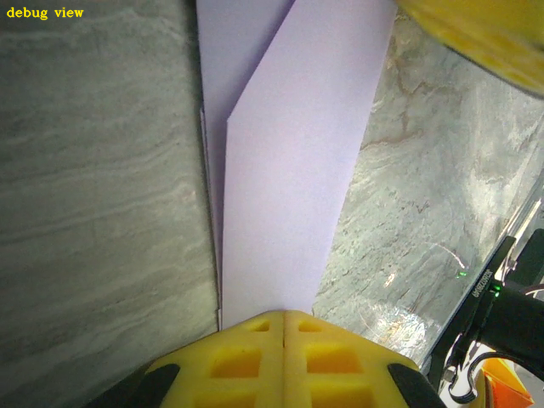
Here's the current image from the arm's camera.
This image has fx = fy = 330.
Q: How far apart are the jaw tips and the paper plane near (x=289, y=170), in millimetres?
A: Something like 46 millimetres.
